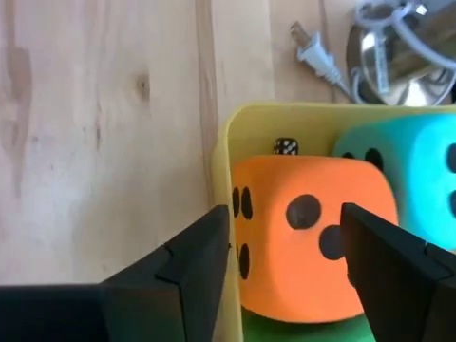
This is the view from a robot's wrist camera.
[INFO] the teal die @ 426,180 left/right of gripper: right
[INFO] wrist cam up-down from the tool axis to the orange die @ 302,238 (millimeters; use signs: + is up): -26
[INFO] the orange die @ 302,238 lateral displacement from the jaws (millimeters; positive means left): -8
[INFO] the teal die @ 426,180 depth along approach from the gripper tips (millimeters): 64
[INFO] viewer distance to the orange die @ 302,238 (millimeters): 146
